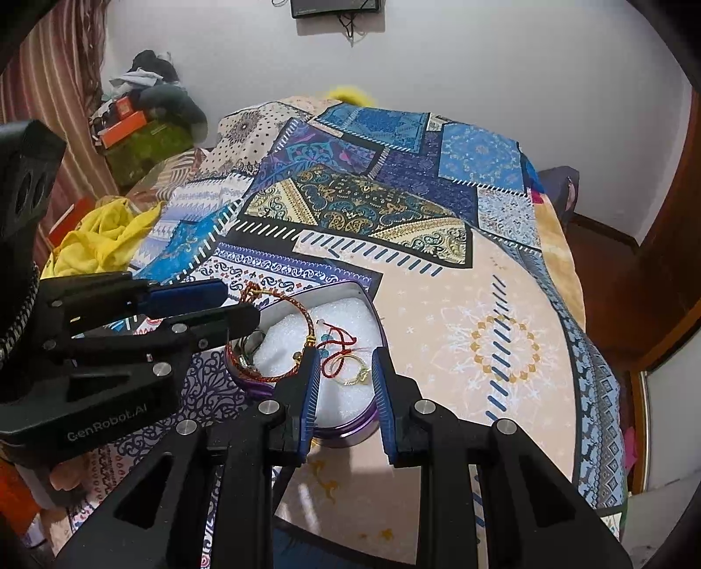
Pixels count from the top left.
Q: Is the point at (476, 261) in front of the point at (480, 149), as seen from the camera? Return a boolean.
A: true
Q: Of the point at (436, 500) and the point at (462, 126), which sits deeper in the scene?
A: The point at (462, 126) is more distant.
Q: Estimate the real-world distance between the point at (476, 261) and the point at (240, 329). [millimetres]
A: 200 mm
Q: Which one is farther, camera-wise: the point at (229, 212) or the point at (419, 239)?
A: I think the point at (229, 212).
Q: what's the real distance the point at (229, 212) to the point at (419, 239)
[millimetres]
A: Looks like 204 mm.
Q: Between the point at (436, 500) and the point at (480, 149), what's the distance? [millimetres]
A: roughly 637 mm
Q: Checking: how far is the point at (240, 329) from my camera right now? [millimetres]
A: Approximately 131 mm.
